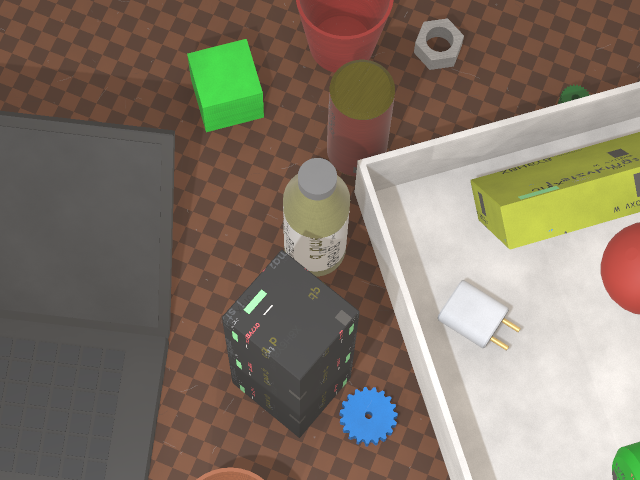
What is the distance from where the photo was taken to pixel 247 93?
4.405 ft

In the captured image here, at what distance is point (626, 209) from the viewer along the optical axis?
50.65 inches

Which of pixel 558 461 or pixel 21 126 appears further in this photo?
pixel 558 461

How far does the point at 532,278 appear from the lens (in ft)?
4.413

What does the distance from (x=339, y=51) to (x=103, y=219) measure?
0.854ft

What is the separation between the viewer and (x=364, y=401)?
1.300m

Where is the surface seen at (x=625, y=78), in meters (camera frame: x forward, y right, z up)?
(1.411, 0.276, 0.146)

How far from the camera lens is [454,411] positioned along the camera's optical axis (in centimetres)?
130.6

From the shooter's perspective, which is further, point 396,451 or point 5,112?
point 396,451

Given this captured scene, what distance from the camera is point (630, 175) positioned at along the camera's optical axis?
127.9 centimetres

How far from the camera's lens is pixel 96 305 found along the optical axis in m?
1.299

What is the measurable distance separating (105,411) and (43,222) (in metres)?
0.167

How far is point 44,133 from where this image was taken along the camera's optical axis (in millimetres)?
1201

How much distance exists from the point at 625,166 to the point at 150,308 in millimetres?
409

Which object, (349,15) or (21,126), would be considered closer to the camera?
(21,126)

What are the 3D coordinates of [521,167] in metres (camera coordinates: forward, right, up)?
(1.349, 0.174, 0.063)

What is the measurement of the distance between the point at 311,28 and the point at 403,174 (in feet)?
0.487

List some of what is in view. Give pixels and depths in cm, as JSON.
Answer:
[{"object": "gear", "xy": [363, 424], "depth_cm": 129.3}, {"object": "nut", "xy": [441, 31], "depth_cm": 141.1}]
